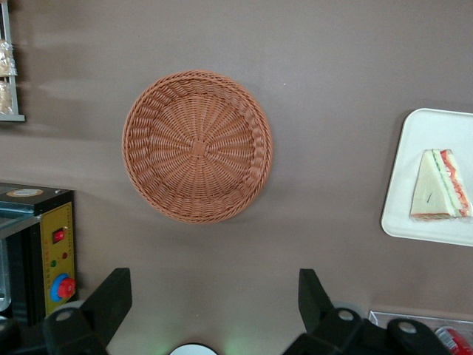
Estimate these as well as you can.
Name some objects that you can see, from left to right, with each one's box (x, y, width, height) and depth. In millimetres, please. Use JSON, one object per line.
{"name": "white round object", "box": [7, 189, 37, 8], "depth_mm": 583}
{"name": "round wicker basket", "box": [122, 70, 151, 153], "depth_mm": 588}
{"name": "white rectangular plate", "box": [381, 109, 92, 137], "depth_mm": 562}
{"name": "sandwich", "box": [410, 149, 62, 71], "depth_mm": 518}

